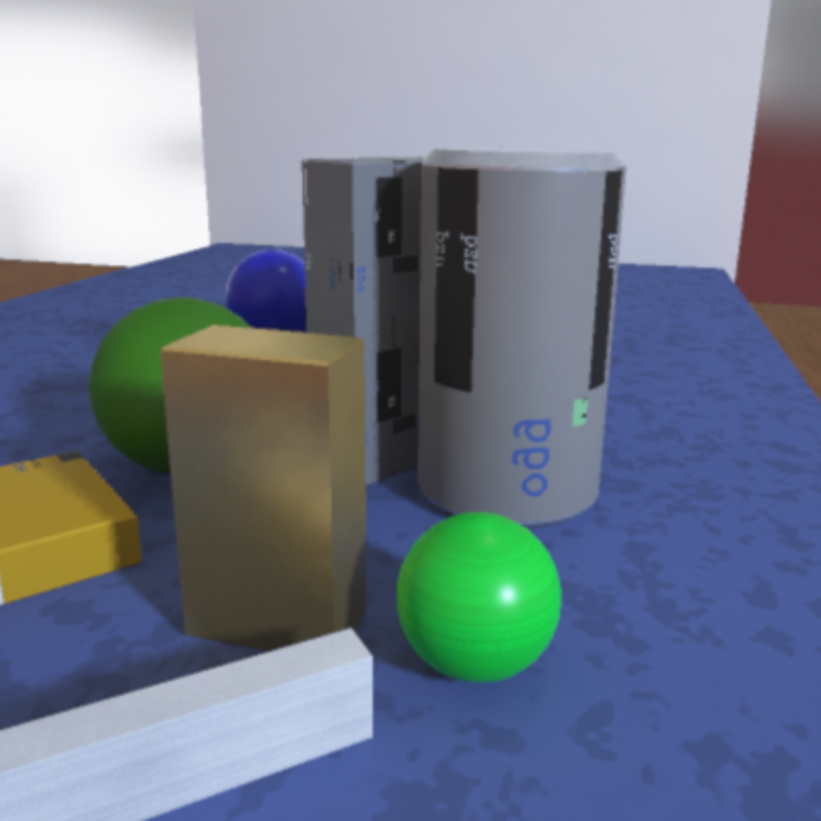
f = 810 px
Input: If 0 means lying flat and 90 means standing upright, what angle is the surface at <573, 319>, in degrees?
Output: 90°
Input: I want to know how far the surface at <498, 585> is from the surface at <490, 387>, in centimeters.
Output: 9 cm
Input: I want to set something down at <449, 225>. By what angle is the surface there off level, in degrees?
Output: 90°
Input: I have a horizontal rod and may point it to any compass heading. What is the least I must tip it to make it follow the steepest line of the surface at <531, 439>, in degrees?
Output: 90°
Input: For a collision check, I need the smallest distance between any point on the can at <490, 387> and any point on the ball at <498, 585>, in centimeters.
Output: 5 cm
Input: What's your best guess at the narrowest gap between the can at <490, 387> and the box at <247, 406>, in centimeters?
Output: 6 cm
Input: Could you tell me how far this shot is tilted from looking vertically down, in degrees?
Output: 70°
